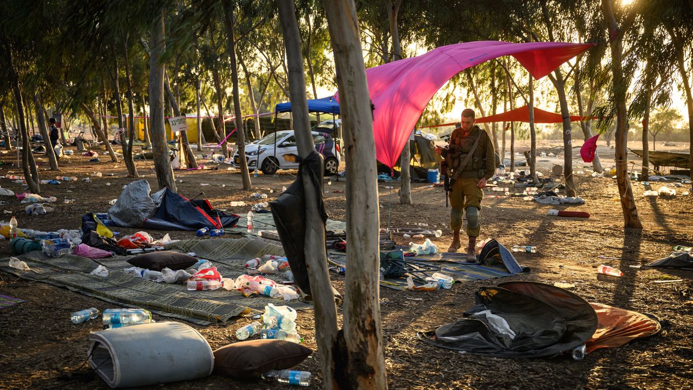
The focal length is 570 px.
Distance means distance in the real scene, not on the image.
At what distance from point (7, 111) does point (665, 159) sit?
4037 centimetres

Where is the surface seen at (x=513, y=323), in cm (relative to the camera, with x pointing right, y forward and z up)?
(136, 464, -104)

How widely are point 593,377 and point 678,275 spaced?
3676mm

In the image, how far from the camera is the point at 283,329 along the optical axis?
4531 millimetres

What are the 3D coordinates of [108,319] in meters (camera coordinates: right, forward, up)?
(-1.93, 4.60, -1.01)

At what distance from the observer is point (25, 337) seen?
430 cm

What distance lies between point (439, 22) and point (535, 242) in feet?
31.2

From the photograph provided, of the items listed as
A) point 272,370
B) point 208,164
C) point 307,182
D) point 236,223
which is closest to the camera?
point 307,182

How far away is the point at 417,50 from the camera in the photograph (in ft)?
70.3

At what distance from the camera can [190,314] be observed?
16.3 feet

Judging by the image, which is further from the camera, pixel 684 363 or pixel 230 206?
pixel 230 206

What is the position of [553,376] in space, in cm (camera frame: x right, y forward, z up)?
(140, 388, -123)

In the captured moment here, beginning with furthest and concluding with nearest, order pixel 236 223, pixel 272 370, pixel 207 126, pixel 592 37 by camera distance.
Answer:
1. pixel 207 126
2. pixel 592 37
3. pixel 236 223
4. pixel 272 370

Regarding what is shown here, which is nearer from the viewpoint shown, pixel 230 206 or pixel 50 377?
pixel 50 377

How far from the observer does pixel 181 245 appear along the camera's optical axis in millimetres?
7969

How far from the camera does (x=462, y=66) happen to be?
783 centimetres

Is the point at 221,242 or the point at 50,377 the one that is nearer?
the point at 50,377

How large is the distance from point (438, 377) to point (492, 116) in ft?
61.7

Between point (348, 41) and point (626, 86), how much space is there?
7.90 m

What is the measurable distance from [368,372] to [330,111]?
14150 mm

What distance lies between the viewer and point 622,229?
10516 millimetres

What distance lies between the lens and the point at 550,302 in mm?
4695

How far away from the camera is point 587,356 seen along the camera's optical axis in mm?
4188
